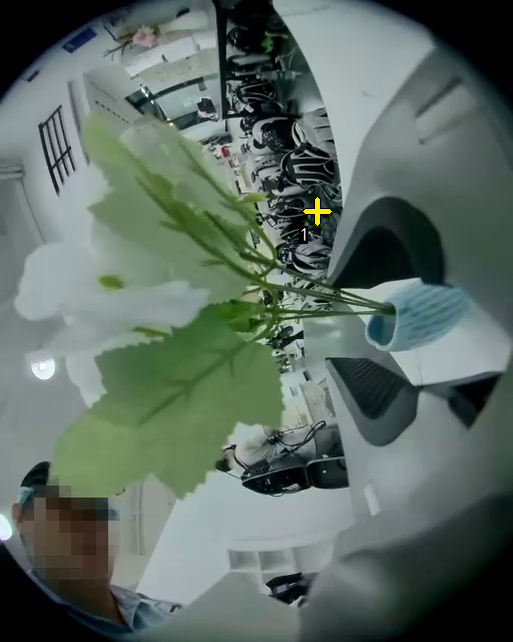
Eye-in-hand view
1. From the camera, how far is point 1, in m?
1.31
